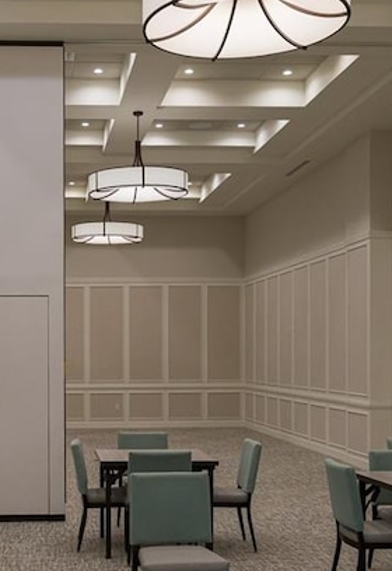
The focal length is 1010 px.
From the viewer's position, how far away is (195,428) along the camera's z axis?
2195 centimetres

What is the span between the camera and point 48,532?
31.2ft

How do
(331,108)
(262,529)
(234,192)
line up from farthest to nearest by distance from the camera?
(234,192) > (331,108) > (262,529)

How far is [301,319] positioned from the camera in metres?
18.2

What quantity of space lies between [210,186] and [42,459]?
35.5 ft

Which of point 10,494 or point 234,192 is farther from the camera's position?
point 234,192

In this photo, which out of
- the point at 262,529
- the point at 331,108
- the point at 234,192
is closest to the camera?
the point at 262,529

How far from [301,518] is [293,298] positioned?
28.7 feet

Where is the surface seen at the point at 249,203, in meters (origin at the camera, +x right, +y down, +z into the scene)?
(1.12, -1.67, 21.17)

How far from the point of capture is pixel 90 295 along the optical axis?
22.2m

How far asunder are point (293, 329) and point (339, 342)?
2.67 metres

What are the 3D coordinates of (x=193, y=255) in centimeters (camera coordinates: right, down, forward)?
(-5, -64, 2257)

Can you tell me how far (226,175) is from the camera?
1863cm

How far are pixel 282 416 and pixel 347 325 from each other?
4245mm

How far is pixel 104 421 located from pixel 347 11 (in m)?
16.4

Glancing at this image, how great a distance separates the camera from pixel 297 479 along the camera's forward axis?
13.5m

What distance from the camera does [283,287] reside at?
19.4 metres

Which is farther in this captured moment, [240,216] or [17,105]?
[240,216]

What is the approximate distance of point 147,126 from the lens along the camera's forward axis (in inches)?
605

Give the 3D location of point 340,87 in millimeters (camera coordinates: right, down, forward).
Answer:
(1795, -2425, 12787)

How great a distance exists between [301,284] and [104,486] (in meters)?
9.72

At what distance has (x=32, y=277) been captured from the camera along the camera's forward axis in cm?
1046
